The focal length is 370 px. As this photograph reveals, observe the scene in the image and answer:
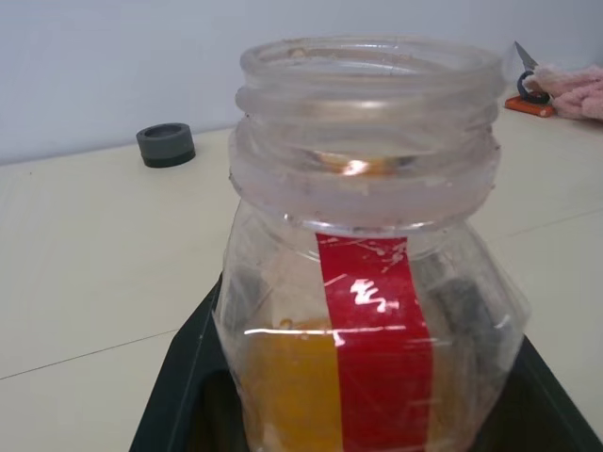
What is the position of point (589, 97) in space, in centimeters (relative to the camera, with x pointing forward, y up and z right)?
(47.2, 16.6, 35.8)

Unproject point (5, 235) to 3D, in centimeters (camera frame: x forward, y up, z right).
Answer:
(34.8, -0.7, -28.2)

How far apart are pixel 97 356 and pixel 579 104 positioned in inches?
23.33

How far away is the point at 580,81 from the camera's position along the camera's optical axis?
0.50 metres

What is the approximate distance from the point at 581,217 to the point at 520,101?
0.32 m

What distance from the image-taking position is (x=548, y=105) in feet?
1.72

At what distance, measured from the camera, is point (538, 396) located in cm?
6.3

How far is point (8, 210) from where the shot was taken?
39.3 cm

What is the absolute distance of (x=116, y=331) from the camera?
0.766 ft

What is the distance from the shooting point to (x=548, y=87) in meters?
0.52

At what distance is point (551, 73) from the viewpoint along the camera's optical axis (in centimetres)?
52.5

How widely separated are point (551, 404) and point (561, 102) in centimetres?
56.7

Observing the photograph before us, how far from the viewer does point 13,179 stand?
0.47 m

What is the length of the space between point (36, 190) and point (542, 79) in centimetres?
67.4

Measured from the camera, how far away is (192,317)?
76mm

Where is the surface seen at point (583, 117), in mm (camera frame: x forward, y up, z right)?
(485, 145, 361)
